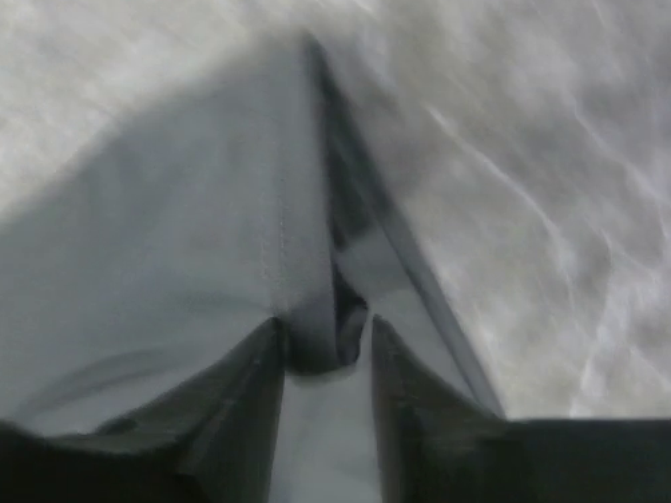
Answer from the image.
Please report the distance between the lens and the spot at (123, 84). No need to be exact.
around 22 cm
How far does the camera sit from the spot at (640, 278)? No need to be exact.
around 20 cm
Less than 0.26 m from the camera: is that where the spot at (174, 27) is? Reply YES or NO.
YES
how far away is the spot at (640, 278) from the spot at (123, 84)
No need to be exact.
around 22 cm
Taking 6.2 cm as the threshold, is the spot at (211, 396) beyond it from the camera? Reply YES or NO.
YES
